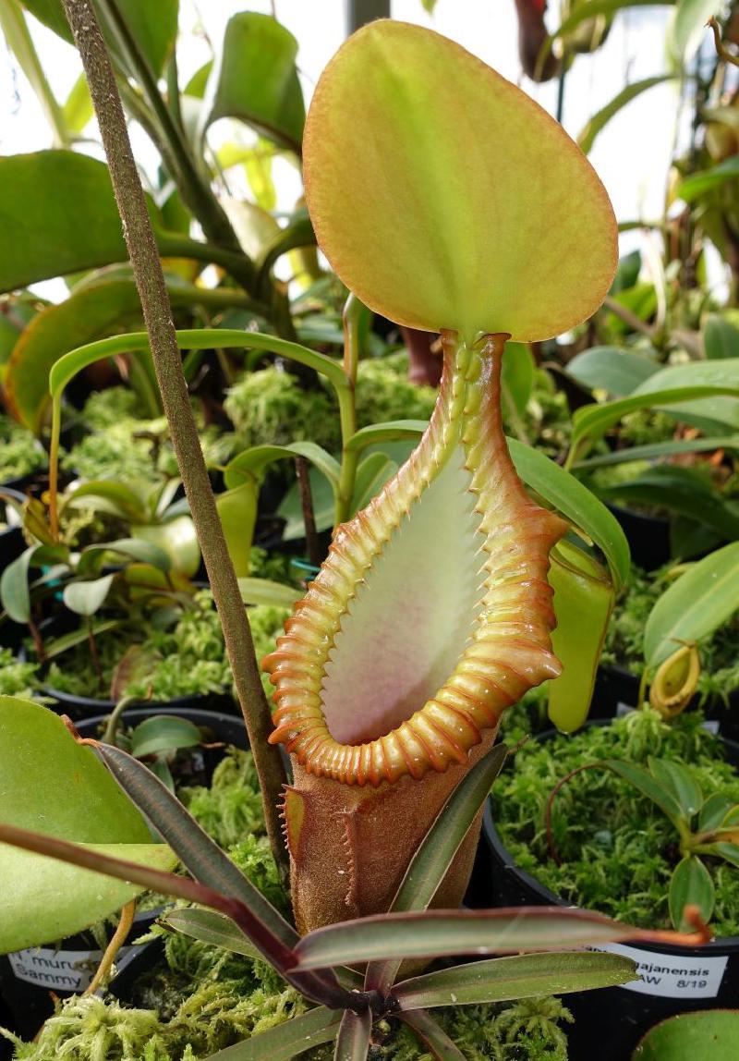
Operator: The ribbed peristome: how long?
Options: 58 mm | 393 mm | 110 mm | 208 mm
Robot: 110 mm
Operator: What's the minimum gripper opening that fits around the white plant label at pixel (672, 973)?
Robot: 12 mm
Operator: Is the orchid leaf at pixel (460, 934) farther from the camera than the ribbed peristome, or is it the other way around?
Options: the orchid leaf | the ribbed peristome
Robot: the ribbed peristome
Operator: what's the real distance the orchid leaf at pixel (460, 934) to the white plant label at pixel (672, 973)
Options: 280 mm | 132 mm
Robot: 132 mm
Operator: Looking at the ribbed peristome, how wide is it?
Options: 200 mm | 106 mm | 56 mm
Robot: 56 mm
